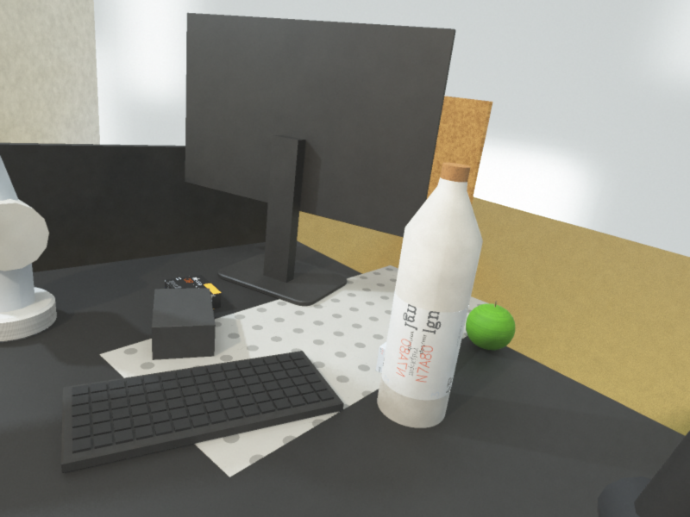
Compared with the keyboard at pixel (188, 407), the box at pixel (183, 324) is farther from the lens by 109 mm.
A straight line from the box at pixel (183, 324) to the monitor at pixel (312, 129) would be 411 mm long.
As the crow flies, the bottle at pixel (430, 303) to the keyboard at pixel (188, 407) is 296 mm.
